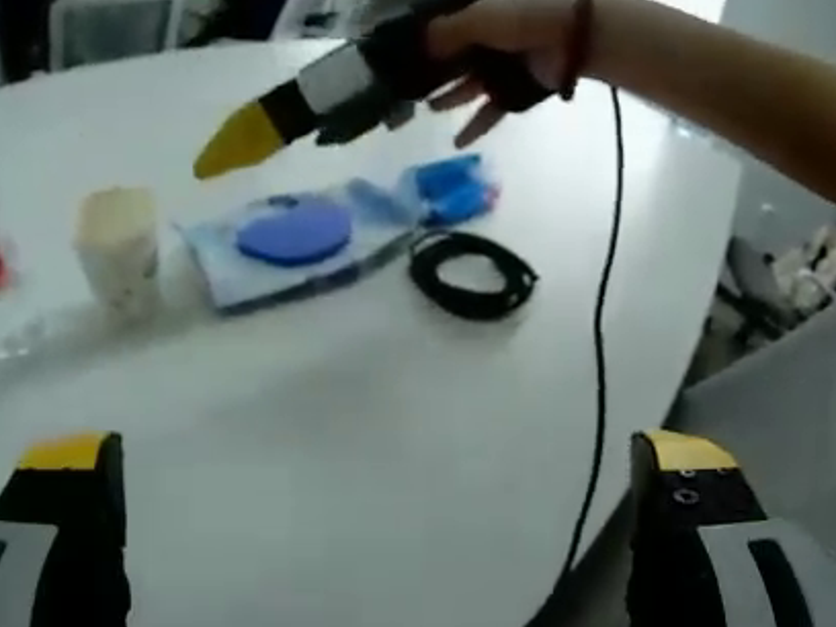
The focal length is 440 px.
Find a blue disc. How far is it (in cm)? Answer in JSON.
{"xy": [298, 228], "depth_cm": 38.3}
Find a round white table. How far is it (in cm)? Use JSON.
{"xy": [318, 431], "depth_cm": 24.6}
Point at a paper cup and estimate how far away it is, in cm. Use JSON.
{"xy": [119, 248], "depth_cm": 23.9}
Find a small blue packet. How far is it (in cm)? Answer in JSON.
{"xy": [447, 185], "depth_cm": 48.2}
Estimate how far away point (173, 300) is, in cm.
30.8
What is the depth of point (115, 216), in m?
0.267
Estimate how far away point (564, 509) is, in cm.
21.7
